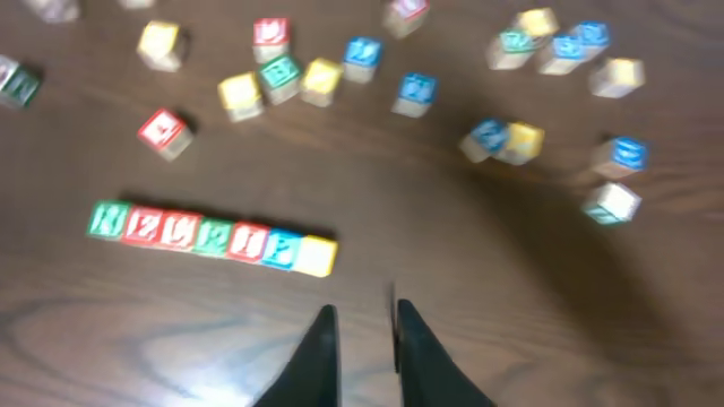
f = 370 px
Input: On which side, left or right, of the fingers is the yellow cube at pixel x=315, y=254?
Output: Left.
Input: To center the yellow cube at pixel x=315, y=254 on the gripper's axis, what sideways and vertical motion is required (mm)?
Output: Left 40 millimeters, then down 108 millimeters.
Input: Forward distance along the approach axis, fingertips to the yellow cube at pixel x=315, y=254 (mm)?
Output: Roughly 207 millimeters.
